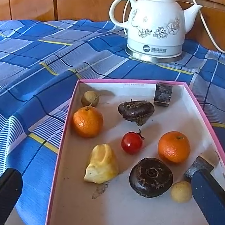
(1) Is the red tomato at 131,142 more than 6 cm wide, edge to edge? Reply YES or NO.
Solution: NO.
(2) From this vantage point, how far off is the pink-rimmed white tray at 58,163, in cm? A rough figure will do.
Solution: 20 cm.
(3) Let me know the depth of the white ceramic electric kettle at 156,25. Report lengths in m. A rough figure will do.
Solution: 0.42 m.
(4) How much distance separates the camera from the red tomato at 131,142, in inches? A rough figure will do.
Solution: 9 in.
